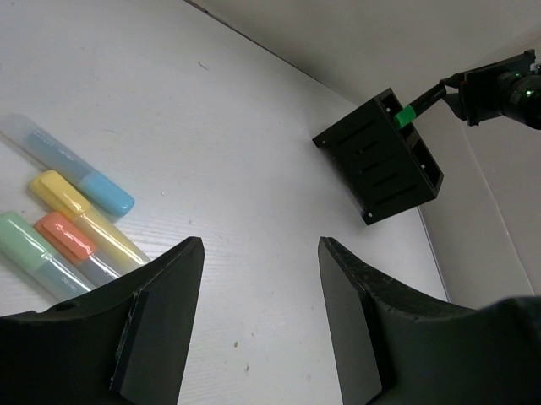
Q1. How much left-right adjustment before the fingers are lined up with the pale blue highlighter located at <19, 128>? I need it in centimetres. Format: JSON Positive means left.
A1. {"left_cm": 20.4}

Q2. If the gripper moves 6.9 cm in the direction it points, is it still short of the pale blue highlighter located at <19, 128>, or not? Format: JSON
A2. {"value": true}

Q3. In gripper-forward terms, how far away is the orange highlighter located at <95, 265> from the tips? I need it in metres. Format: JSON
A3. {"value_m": 0.051}

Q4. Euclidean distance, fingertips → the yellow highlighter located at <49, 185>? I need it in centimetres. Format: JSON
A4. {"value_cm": 21.0}

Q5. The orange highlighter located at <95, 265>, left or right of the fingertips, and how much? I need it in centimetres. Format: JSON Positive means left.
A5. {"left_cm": 13.9}

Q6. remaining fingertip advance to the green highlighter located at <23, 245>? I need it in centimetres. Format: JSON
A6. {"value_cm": 4.7}

